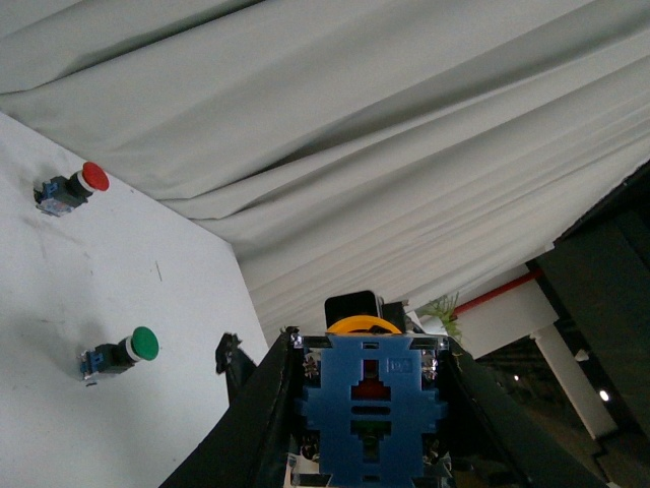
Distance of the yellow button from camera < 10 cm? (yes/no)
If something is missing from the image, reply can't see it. Yes.
